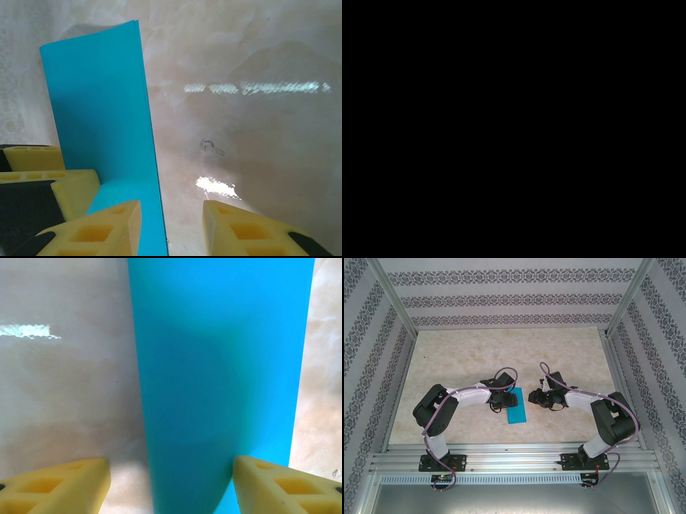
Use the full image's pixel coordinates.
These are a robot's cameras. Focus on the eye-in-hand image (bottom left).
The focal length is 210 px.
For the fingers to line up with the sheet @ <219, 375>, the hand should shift 2.1 cm to the right.
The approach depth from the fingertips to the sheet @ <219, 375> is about 1.4 cm.
